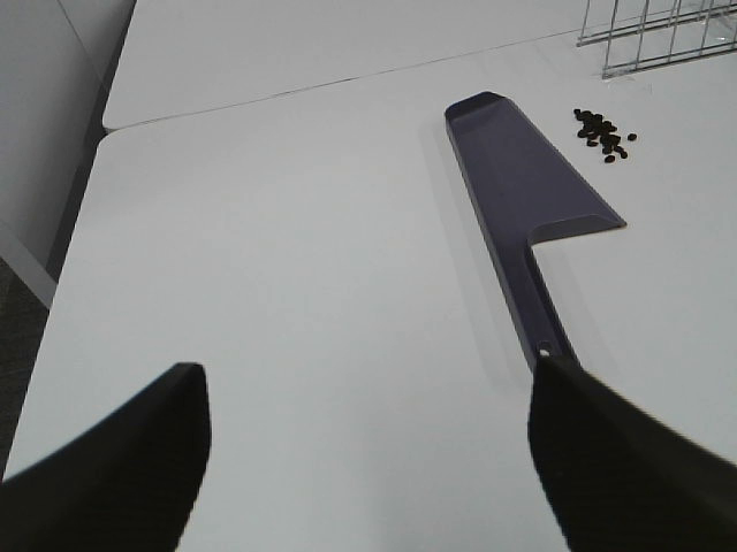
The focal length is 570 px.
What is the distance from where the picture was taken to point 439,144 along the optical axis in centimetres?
59.3

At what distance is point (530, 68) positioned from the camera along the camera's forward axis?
0.665 metres

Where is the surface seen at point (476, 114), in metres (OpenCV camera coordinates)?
(0.118, -0.147, 0.613)

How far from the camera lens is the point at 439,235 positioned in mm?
506

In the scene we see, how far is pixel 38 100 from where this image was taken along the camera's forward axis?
679 millimetres

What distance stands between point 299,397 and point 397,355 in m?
0.078

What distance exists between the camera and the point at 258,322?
0.469m

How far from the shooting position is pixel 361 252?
0.504 m

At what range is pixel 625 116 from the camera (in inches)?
22.92

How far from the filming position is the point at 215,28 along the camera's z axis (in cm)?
85.5

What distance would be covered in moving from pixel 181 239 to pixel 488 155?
0.312 meters

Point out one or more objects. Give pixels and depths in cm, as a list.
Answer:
- beans (603, 131): 57.1 cm

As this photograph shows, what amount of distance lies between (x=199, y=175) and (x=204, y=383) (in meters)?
0.529

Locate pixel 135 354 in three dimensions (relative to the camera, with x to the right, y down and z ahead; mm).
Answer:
(-188, 85, 465)

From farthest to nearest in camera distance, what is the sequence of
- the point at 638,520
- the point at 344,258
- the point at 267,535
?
the point at 344,258 > the point at 267,535 > the point at 638,520

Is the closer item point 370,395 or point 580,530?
point 580,530

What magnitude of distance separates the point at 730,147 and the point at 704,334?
22.2 centimetres

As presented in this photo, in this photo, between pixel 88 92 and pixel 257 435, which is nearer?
pixel 257 435
